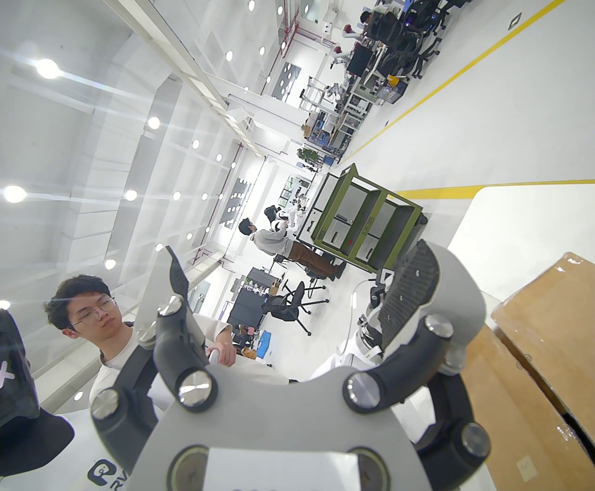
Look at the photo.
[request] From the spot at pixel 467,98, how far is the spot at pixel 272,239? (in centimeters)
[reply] 242.0 centimeters.
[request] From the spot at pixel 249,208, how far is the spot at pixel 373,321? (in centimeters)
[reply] 592.8 centimeters.
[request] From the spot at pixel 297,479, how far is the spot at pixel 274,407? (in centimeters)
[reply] 1.6 centimeters.
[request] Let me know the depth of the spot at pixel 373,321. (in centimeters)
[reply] 33.5 centimeters.
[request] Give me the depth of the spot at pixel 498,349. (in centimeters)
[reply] 24.1 centimeters.
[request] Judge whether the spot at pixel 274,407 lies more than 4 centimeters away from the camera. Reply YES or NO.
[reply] YES.
